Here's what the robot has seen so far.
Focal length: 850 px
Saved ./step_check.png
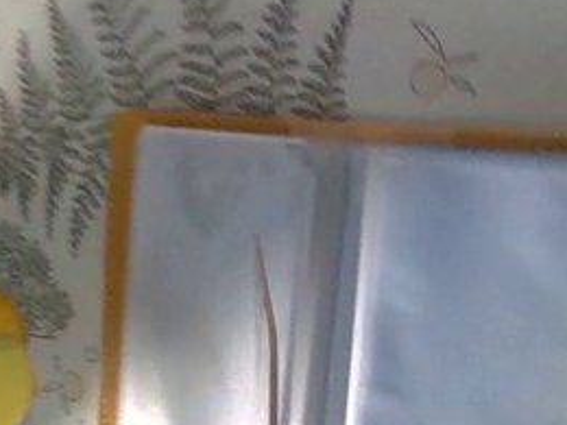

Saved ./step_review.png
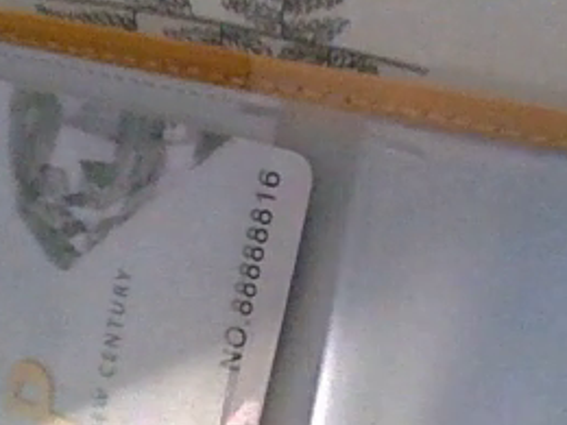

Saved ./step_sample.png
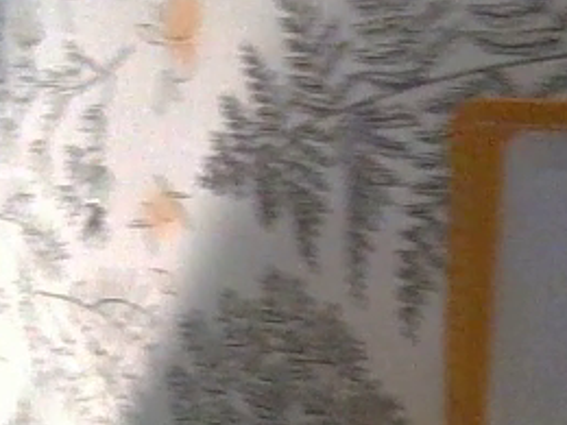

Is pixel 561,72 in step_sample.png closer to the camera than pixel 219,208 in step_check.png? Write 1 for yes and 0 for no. 1
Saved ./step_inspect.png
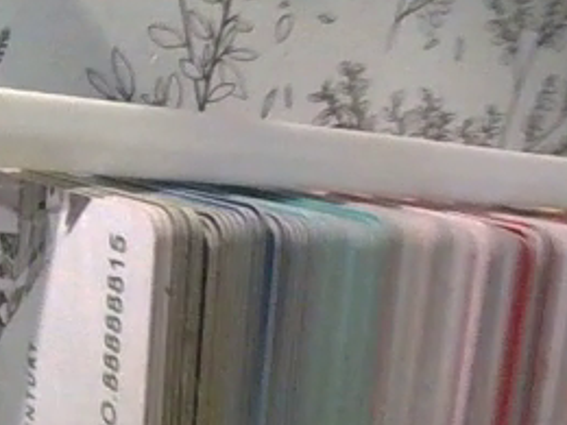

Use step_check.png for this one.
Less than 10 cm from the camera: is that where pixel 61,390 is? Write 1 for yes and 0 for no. 0
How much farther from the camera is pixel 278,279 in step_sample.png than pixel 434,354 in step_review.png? 6.6 cm.
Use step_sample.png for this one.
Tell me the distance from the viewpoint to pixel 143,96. 20.2 cm.
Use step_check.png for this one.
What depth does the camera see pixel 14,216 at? 27.5 cm.
